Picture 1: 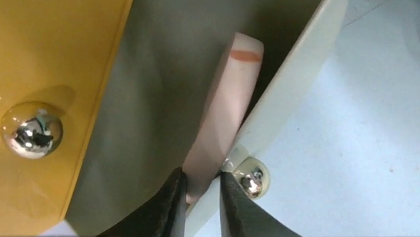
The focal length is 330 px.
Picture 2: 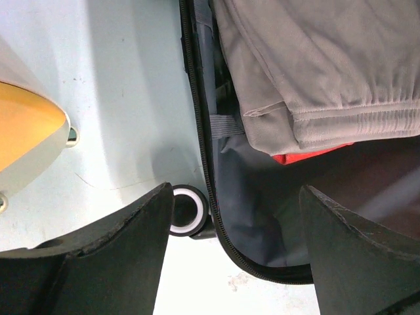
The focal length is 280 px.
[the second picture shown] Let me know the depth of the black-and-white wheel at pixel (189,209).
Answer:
It's 30cm away.
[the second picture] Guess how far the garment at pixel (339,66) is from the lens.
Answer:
Maybe 25cm.
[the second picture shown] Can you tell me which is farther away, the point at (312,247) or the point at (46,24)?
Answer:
I'd go with the point at (46,24).
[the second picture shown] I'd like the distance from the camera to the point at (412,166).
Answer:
The point at (412,166) sits about 27cm away.
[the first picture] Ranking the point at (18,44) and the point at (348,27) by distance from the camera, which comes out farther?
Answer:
It's the point at (348,27).
